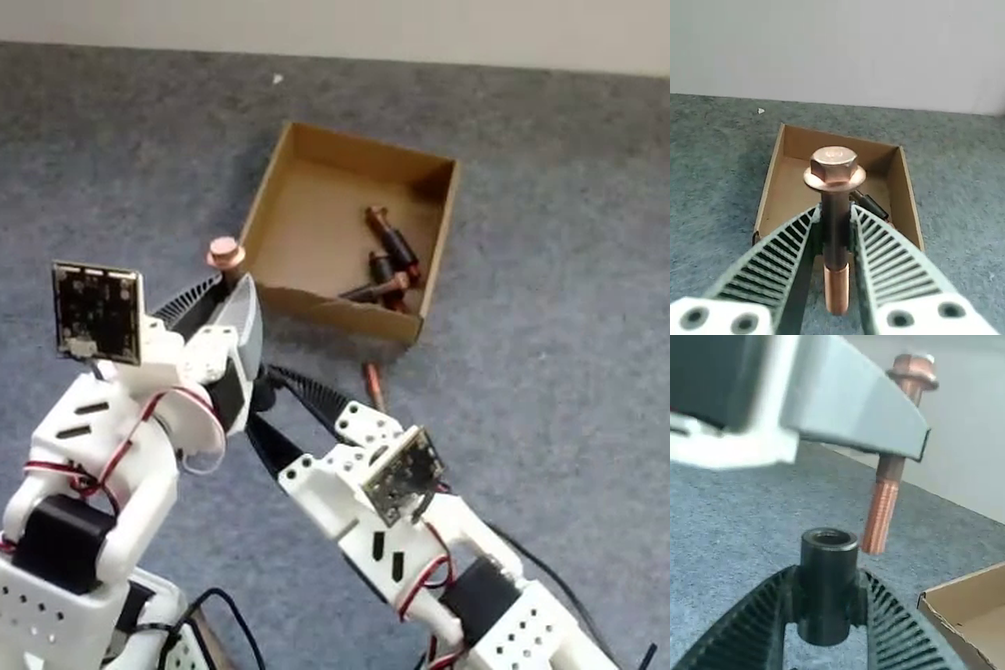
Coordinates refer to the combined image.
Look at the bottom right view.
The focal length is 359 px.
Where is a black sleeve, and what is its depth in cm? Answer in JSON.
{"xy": [827, 584], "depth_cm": 10.9}
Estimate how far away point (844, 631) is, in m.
0.117
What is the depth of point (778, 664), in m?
0.088
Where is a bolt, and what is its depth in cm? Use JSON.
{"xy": [890, 479], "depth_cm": 13.6}
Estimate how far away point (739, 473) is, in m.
0.569
